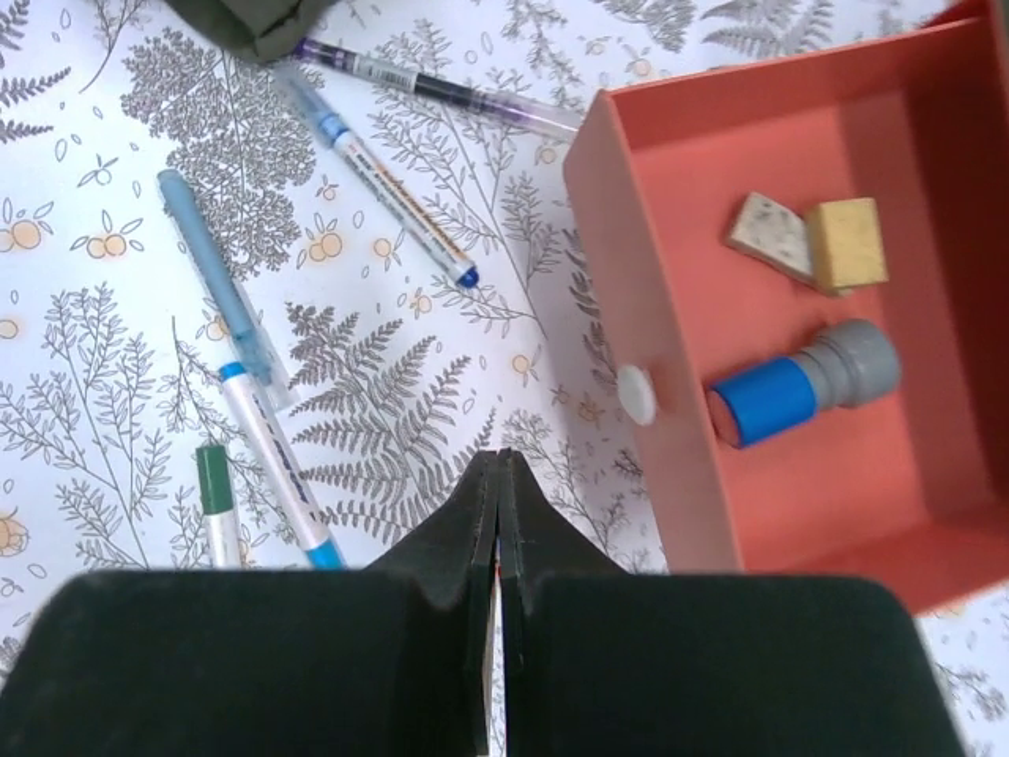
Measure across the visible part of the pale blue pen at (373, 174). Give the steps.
Real size ≈ 13.9 cm
Edge pixels: (274, 66), (474, 286)
Apparent size = √((474 - 274)² + (286 - 66)²) = 297 px
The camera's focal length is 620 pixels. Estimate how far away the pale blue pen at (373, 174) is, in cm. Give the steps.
Distance from the camera = focal length · real size / apparent size = 620 · 13.9 / 297 = 29.0 cm
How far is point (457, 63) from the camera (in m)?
0.309
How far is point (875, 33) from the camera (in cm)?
35.1
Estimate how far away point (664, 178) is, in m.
0.247
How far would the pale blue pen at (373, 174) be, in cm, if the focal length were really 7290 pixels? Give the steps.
Distance from the camera = focal length · real size / apparent size = 7290 · 13.9 / 297 = 341.2 cm
